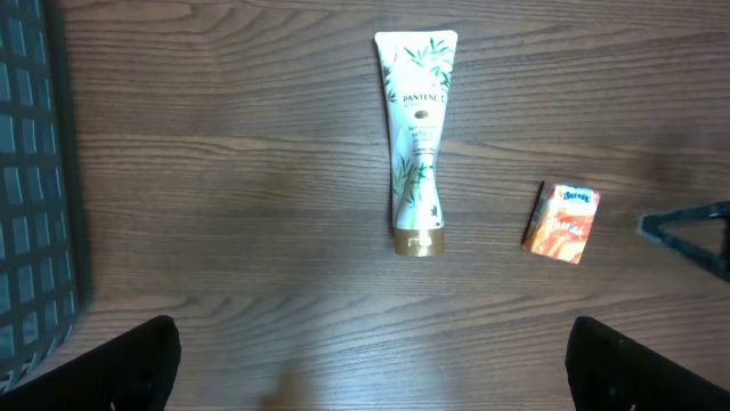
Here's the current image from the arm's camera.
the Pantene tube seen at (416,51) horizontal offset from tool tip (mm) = 48 to the right
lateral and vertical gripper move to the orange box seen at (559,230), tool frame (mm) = 192 to the right; 109 down
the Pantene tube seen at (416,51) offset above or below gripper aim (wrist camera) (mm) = 50 up
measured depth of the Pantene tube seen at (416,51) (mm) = 344
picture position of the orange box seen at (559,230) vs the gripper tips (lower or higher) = higher
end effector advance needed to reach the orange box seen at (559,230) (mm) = 247
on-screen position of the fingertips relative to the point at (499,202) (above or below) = below
